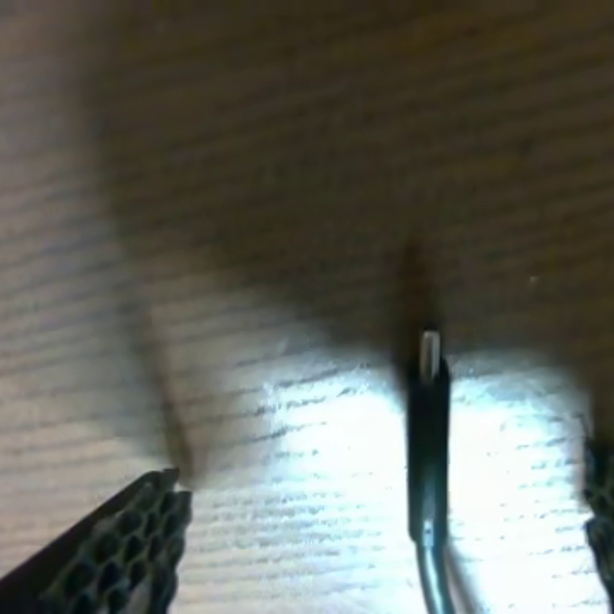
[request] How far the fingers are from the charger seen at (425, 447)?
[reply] 1.7 centimetres
